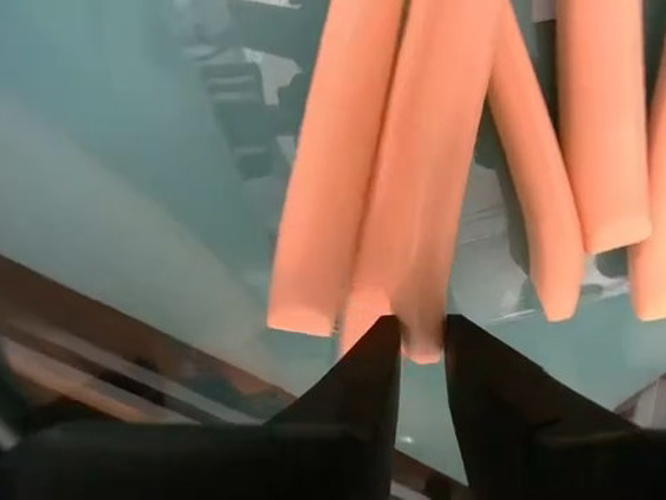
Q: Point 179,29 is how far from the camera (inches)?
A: 4.4 in
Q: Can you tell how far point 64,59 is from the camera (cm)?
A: 11.8 cm
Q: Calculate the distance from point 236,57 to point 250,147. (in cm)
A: 2.3 cm
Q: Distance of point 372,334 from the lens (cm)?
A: 9.0 cm
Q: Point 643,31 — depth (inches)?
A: 4.1 in
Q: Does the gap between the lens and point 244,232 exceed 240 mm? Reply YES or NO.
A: NO
